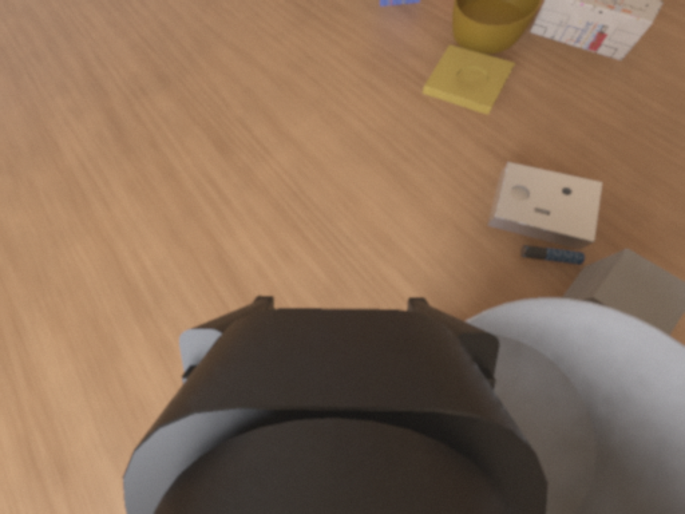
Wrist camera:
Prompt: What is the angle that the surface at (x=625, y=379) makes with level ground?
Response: 83 degrees.

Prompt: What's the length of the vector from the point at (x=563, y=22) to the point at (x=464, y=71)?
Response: 11 cm.

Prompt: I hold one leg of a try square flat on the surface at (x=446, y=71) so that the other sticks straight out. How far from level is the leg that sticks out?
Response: 90 degrees.

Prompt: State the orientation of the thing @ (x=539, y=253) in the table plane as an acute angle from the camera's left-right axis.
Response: 11 degrees.

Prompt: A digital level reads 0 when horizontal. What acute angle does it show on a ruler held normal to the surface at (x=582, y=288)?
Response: 0 degrees.

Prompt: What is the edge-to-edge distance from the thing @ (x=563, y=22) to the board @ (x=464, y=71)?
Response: 6 cm.

